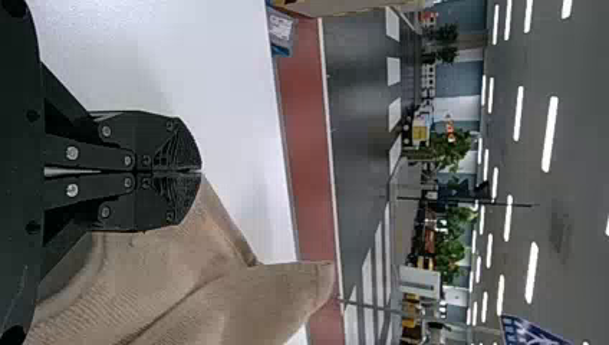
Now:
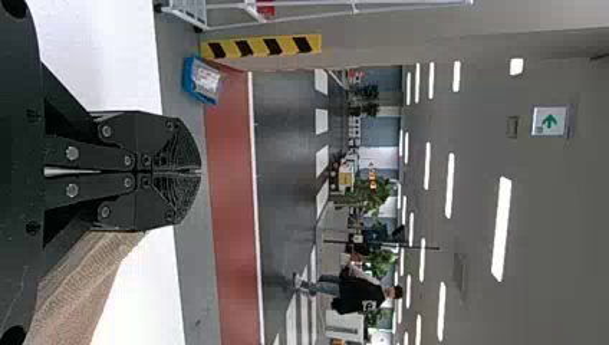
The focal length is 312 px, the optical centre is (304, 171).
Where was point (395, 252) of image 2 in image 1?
[474, 209]
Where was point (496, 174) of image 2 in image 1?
out of view
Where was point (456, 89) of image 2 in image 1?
[565, 15]
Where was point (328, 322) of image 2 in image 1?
[402, 277]
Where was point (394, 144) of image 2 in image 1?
[475, 92]
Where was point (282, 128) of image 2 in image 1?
[353, 80]
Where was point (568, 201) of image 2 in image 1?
out of view
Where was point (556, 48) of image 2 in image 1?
out of view
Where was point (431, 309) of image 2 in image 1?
[518, 269]
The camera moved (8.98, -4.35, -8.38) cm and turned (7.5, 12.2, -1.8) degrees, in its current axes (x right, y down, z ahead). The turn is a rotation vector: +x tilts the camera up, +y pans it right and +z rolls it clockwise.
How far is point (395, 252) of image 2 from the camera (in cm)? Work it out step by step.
In image 1: (474, 209)
Lens distortion: small
With the camera's turn undone = (474, 209) rotated by (-7.5, -12.2, 1.8) degrees = (397, 250)
Parallax in x = 397 - 395 = 2 px, too small to triangulate
Depth ~ 1331.2 cm
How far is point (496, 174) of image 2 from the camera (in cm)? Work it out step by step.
In image 1: out of view, so can't triangulate
Depth ~ 391.0 cm
